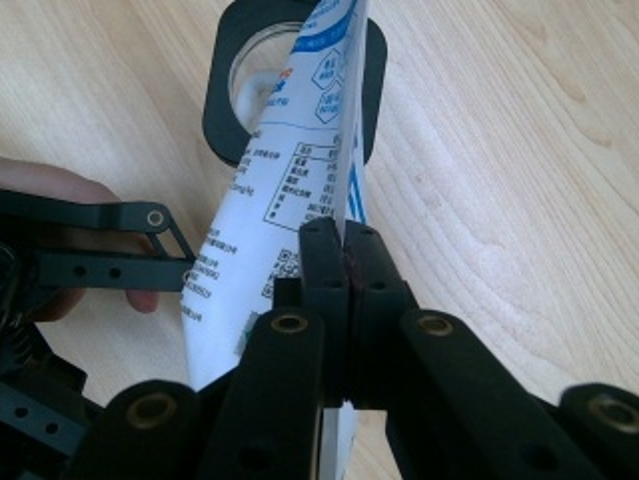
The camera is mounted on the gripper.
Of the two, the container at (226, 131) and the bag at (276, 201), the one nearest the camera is the bag.
